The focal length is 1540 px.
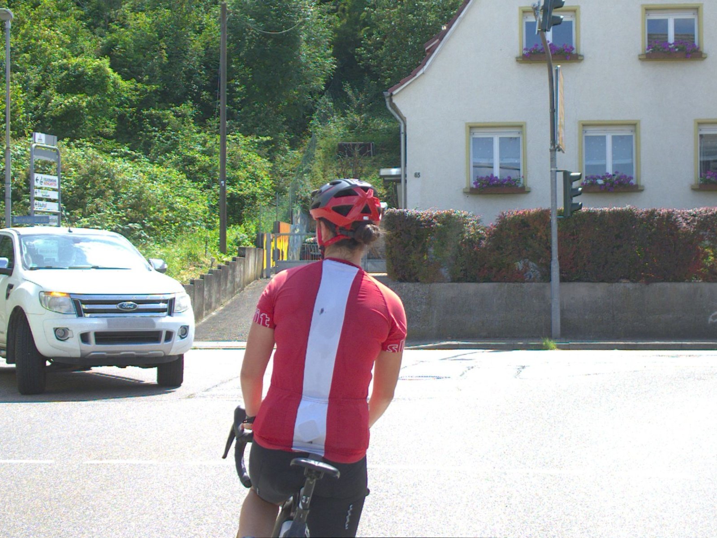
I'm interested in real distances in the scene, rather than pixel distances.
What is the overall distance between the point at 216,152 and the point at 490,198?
15.1 meters

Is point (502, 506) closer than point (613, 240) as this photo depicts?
Yes

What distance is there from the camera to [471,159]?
35.0 m

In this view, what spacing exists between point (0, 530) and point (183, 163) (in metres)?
39.3

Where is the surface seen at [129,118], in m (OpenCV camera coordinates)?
(-7.01, -4.57, 46.93)

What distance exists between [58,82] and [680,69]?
19.3m

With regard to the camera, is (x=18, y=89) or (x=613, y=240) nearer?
(x=613, y=240)

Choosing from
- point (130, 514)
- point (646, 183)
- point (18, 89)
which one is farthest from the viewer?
point (18, 89)

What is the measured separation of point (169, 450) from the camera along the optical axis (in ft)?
38.1

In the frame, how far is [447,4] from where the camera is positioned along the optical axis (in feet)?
196

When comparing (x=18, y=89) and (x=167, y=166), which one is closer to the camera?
(x=18, y=89)

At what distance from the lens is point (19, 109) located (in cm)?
3630

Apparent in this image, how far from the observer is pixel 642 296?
96.3 feet

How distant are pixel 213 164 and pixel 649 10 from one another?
17.2m

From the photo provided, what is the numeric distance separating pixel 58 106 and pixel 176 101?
35.3ft

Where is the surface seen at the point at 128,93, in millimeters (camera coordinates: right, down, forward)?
(-6774, -5136, 45254)

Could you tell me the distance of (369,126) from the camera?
2395 inches

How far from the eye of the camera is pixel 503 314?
29619 mm

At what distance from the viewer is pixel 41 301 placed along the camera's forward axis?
644 inches

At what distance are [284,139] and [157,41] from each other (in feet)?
18.1

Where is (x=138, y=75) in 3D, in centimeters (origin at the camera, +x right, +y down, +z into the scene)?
(-752, -658, 5241)

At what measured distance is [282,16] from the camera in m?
54.2

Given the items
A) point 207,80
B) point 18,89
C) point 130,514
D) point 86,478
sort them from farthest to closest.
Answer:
point 207,80, point 18,89, point 86,478, point 130,514
